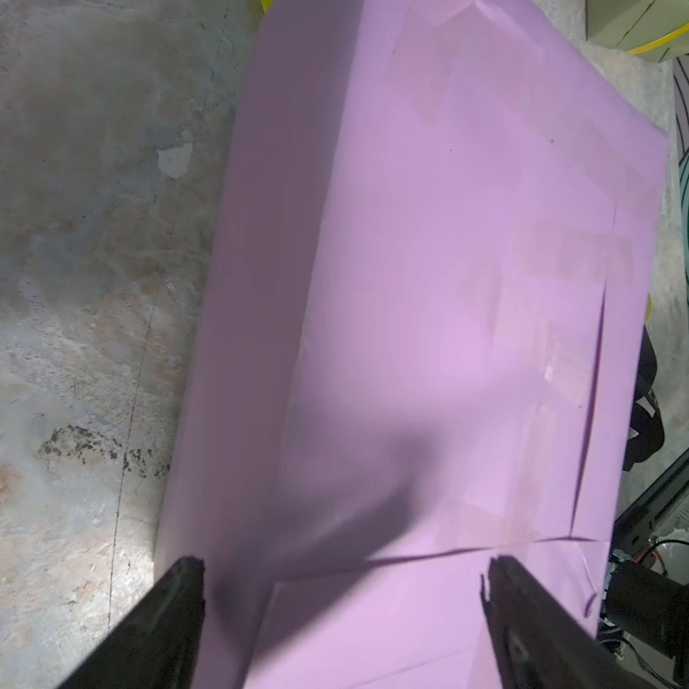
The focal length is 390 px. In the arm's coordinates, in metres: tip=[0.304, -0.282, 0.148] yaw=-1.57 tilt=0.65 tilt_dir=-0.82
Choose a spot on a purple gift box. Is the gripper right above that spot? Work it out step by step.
Purple gift box: at (427, 298)
Where the gripper would land: (341, 566)
Error right in the picture ≈ 0.025 m
Error up in the picture ≈ 0.063 m
Picture right, in the arm's axes = (cos(yaw), sin(yaw)) = (cos(-1.57), sin(-1.57)) = (0.001, -1.000)
Picture up, in the arm's axes = (-sin(yaw), cos(yaw)) = (1.000, 0.001)
Move = error right × picture right + error up × picture up = 0.025 × (0.001, -1.000) + 0.063 × (1.000, 0.001) = (0.063, -0.025) m
Target = tip + move = (0.304, -0.282) + (0.063, -0.025) = (0.367, -0.307) m
Distance to move = √(0.063² + (-0.025)²) = 0.068 m
Lined up (within 0.02 m)? 0.068 ≥ 0.02, so no
